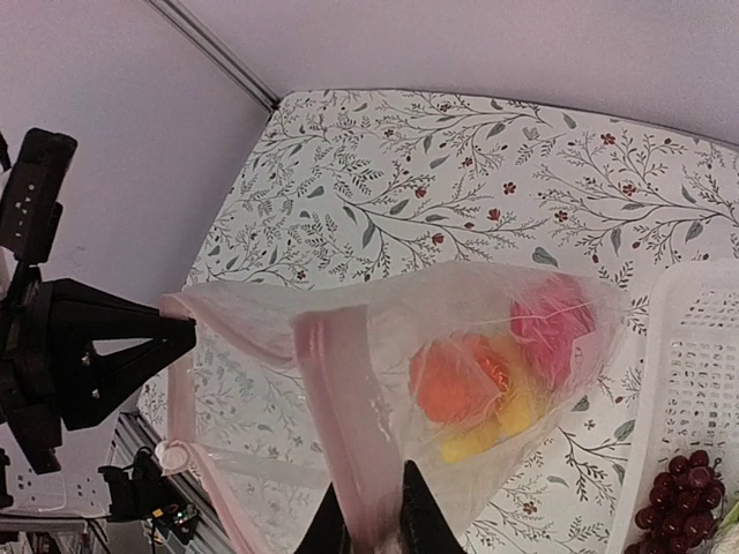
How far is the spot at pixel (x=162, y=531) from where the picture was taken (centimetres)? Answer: 52.2 centimetres
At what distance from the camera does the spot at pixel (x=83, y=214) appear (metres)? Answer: 0.533 metres
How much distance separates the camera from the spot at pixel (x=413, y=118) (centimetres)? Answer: 55.5 centimetres
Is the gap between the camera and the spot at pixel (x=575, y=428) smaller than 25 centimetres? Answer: No
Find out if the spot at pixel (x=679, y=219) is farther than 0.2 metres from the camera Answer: Yes
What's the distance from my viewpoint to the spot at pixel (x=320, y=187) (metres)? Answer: 0.594 metres
